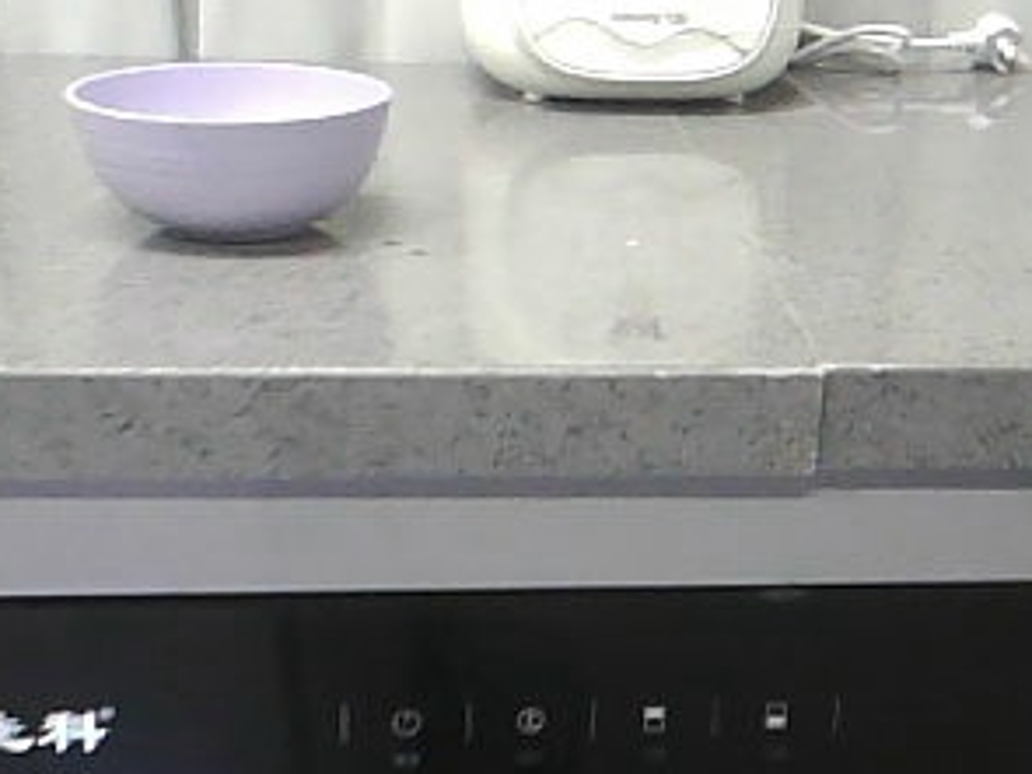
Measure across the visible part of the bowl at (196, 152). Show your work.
Real size ≈ 11.6 cm
Edges: (89, 152), (376, 152)
Apparent size = 376 - 89 = 287 px
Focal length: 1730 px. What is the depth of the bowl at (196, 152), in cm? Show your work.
Depth = focal length × real size / apparent size = 1730 × 11.6 / 287 = 69.9 cm
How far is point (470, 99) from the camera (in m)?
1.046
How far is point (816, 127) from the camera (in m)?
0.991
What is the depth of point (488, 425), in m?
0.601
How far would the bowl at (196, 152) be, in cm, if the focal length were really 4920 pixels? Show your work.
Depth = focal length × real size / apparent size = 4920 × 11.6 / 287 = 198.9 cm
